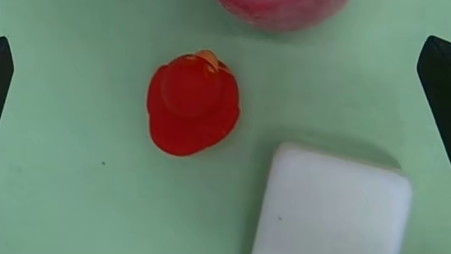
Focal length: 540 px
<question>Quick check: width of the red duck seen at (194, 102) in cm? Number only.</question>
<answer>4.7</answer>
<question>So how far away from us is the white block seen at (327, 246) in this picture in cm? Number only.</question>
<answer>23.1</answer>
